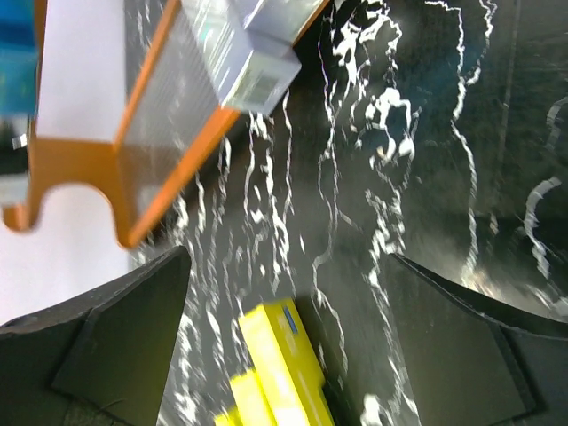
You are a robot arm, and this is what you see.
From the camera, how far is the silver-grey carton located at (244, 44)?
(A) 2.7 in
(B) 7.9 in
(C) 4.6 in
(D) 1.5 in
(B) 7.9 in

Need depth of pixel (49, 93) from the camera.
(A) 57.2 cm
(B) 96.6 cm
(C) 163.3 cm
(A) 57.2 cm

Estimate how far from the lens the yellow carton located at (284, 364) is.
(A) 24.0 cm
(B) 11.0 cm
(A) 24.0 cm

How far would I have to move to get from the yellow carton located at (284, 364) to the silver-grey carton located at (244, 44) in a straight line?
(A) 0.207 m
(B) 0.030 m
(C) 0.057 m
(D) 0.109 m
(A) 0.207 m

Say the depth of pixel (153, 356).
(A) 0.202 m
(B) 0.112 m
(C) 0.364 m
(B) 0.112 m

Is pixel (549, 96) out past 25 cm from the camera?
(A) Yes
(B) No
(B) No

